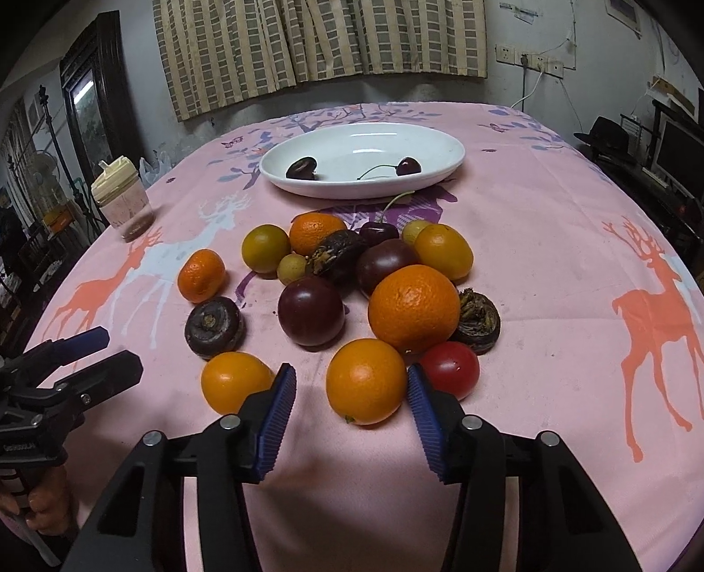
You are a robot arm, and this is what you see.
camera-to-spot at (x=456, y=404) distance (cm) ... 8
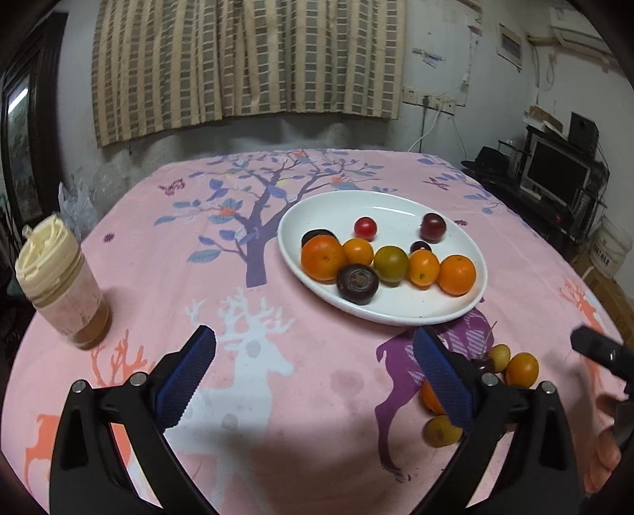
camera-to-spot at (x=253, y=356) distance (cm) ... 19
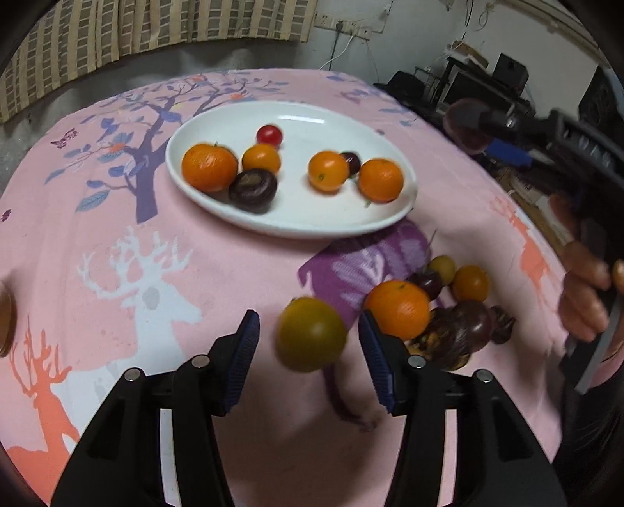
camera-to-spot at (x=315, y=275) distance (cm) ... 17
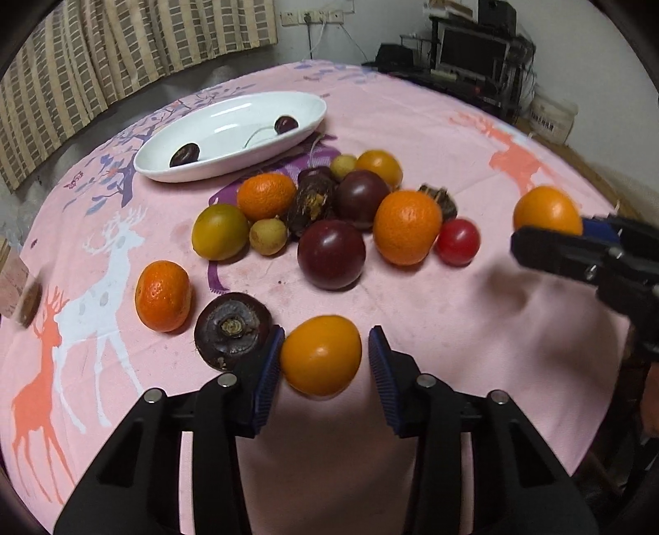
camera-to-spot at (x=350, y=62) distance (cm) ... 103
